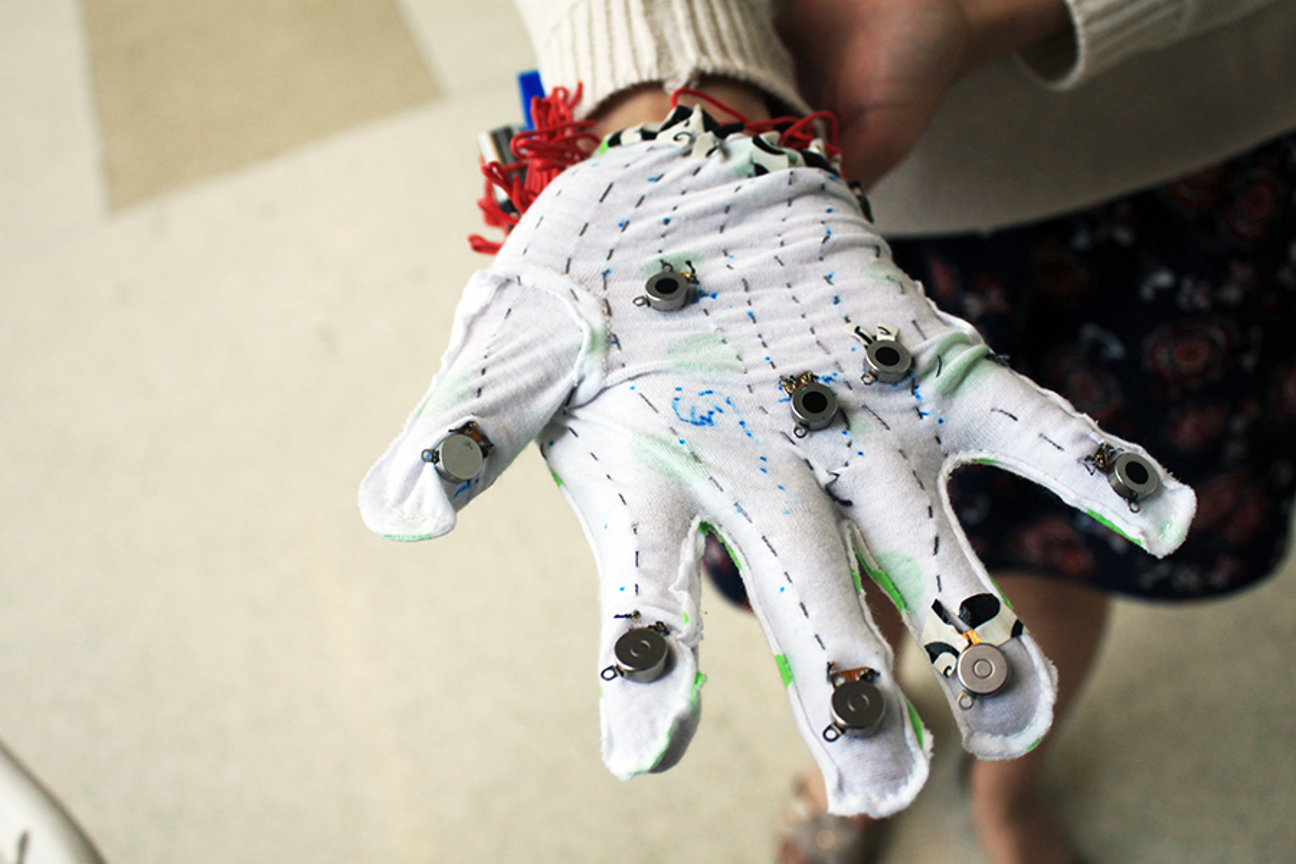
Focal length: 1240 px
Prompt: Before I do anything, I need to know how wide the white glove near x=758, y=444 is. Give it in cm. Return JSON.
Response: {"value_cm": 14.3}

